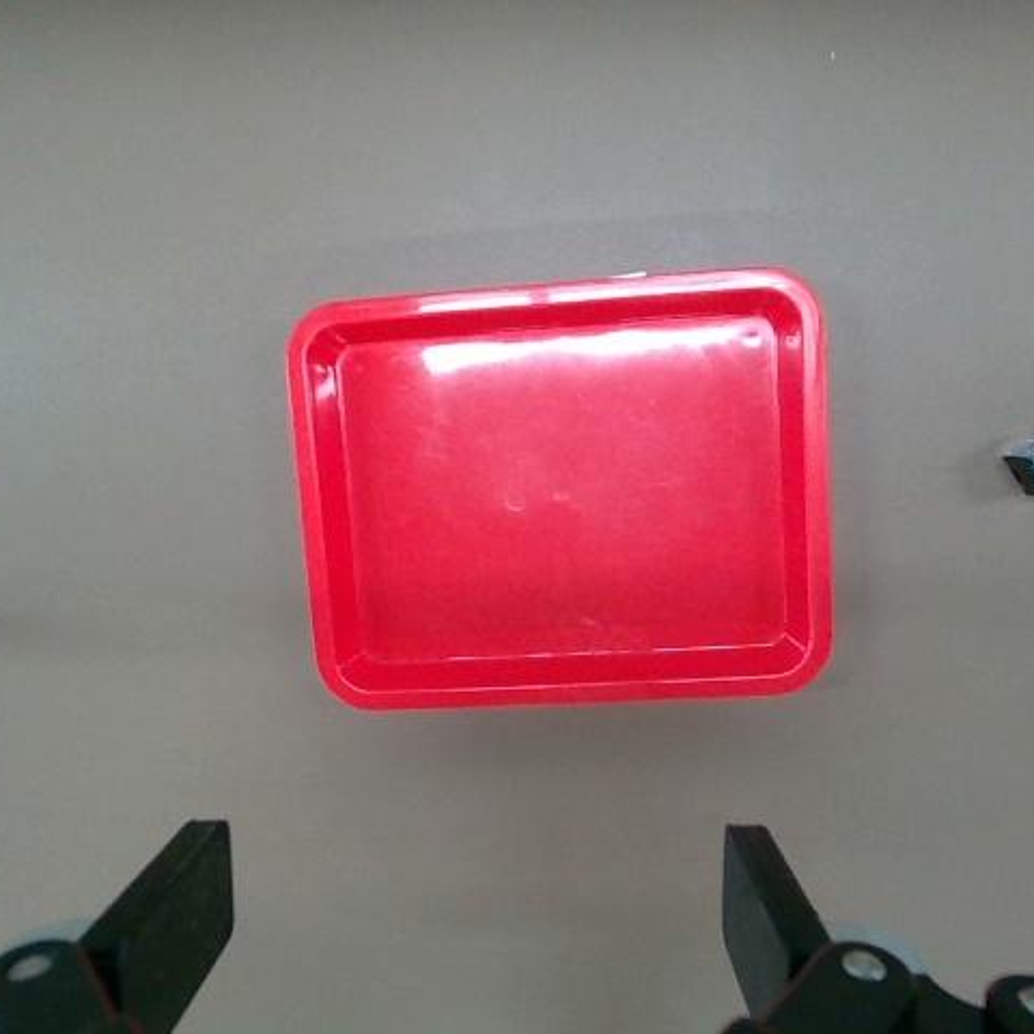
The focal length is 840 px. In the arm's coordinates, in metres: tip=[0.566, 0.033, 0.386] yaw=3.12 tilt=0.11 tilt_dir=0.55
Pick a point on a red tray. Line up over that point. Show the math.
Red tray: pixel (565, 479)
Spot straight below the gripper: (572, 532)
Gap right in the picture ≈ -0.005 m
Gap up in the picture ≈ 0.035 m
Picture right, in the arm's axes = (cos(yaw), sin(yaw)) = (cos(3.12), sin(3.12)) = (-1.000, 0.022)
Picture up, in the arm's axes = (-sin(yaw), cos(yaw)) = (-0.022, -1.000)
Move = gap right × picture right + gap up × picture up = -0.005 × (-1.000, 0.022) + 0.035 × (-0.022, -1.000) = (0.004, -0.035) m
Goal = tip + move = (0.566, 0.033) + (0.004, -0.035) = (0.570, -0.002) m
Length of the move = √(0.004² + (-0.035)²) = 0.035 m
Already lined up (within 0.02 m)? 0.035 ≥ 0.02, so no
